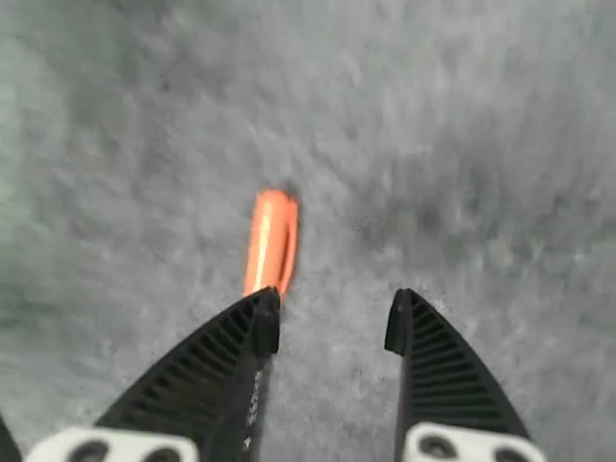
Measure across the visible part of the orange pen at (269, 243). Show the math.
Actual size ≈ 1.8 cm
Endpoints: (248, 241), (296, 247)
Apparent size = sqrt((296 - 248)^2 + (247 - 241)^2) = 48 px
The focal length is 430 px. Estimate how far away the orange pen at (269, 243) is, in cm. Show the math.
Depth = focal length * actual size / apparent size = 430 * 1.8 / 48 = 16.1 cm
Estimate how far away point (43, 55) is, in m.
0.159
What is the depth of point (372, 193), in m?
0.158
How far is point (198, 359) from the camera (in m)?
0.099
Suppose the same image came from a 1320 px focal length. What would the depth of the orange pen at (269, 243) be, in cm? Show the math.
Depth = focal length * actual size / apparent size = 1320 * 1.8 / 48 = 49.5 cm
